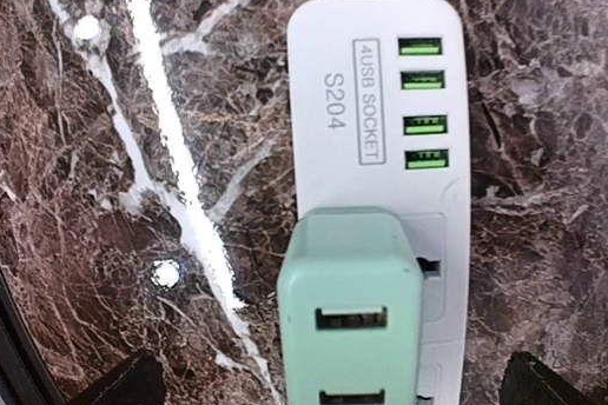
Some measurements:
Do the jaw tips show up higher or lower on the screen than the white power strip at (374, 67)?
lower
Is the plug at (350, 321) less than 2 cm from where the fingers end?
no
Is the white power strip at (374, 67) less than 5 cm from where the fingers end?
no
